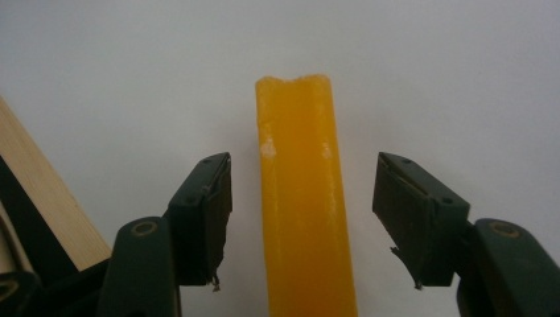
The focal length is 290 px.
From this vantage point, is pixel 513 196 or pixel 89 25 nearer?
pixel 513 196

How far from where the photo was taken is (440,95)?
0.558 feet

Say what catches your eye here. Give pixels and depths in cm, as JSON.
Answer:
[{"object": "single orange block", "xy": [300, 198], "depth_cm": 10.5}]

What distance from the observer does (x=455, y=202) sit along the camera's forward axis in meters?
0.069

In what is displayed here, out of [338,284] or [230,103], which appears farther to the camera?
[230,103]

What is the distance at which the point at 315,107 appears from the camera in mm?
109

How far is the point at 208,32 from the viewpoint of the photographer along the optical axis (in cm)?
18.9

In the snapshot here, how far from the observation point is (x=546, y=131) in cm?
16.2

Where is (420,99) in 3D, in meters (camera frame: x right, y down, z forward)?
(0.084, -0.035, 0.170)

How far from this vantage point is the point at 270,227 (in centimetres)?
10.5

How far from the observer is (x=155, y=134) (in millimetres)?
177

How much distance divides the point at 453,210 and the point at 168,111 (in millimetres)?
163

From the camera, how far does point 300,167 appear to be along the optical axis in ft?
0.349

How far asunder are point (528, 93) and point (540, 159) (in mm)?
40

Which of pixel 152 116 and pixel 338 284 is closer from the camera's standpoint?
pixel 338 284

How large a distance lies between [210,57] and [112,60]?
66mm

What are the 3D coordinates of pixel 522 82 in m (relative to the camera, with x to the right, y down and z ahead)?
(0.144, -0.045, 0.169)
